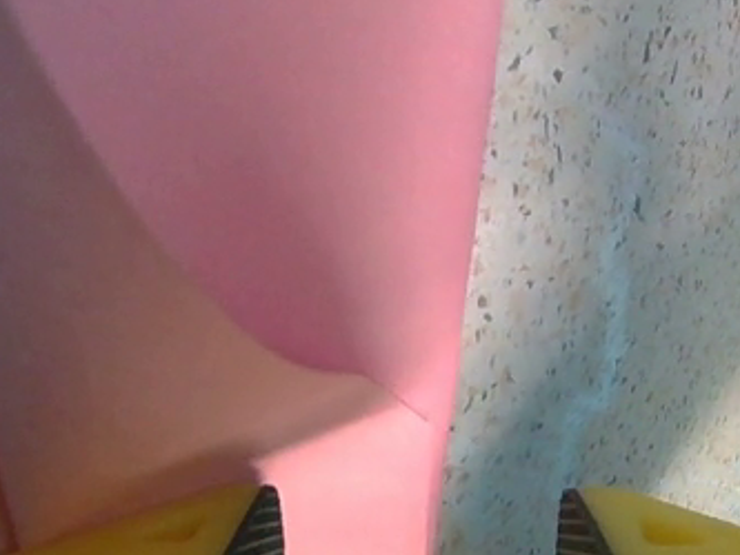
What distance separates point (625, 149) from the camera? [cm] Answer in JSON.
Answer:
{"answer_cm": 16}
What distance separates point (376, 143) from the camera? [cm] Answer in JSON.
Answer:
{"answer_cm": 10}
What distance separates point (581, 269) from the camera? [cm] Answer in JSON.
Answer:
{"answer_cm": 16}
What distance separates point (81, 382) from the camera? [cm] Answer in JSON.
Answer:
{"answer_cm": 8}
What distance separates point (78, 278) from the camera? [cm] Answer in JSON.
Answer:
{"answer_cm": 8}
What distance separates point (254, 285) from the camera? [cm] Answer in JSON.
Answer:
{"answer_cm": 9}
